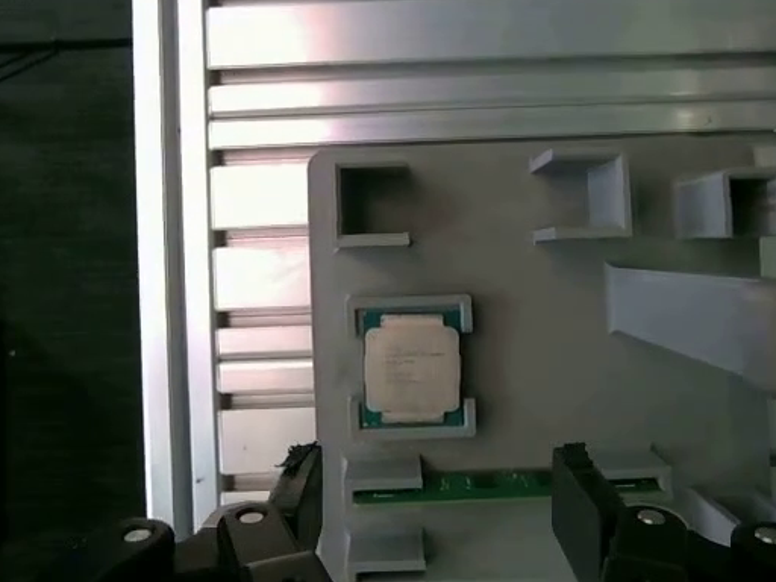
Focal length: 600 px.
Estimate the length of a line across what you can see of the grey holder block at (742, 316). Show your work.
Actual size ≈ 2.7 cm
Endpoints: (739, 375), (745, 278)
Size in the image = sqrt((745 - 739)^2 + (375 - 278)^2) = 97 px
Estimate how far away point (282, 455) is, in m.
0.292
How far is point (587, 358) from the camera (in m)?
0.288
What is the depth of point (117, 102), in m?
1.145
